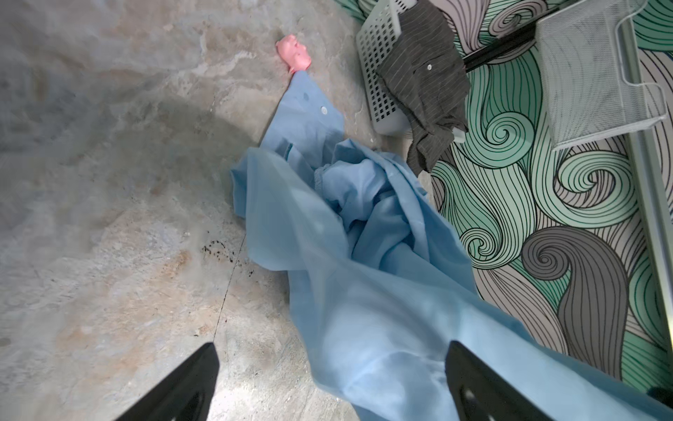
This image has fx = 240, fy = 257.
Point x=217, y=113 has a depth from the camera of 9.9 inches.
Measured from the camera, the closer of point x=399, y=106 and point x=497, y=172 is point x=399, y=106.
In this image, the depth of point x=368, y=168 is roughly 10.8 inches.
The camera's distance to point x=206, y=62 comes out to 9.9 inches.
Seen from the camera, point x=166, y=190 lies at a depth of 8.2 inches.
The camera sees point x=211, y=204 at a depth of 9.2 inches.
